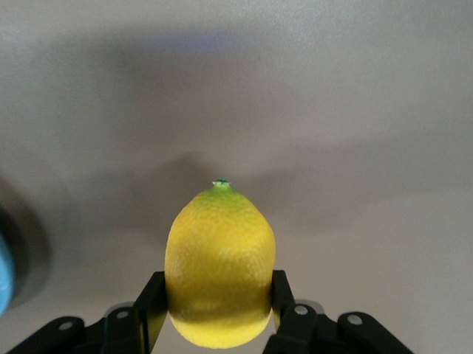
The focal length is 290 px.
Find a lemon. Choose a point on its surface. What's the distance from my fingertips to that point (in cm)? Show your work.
Where the fingertips would meet: pixel (219, 282), depth ≈ 16.4 cm
Lemon: pixel (220, 247), depth ≈ 14.0 cm
Forward = object depth - fingertip depth = 14.0 - 16.4 = -2.4 cm
Right of the fingertips ≈ 0.2 cm
Down from the fingertips ≈ -2.6 cm
Distance = √(forward² + right² + down²) = √((-2.4)² + 0.2² + (-2.6)²) = 3.5 cm
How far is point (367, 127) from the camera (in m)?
0.215
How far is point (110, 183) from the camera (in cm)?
23.2
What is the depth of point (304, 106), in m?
0.207
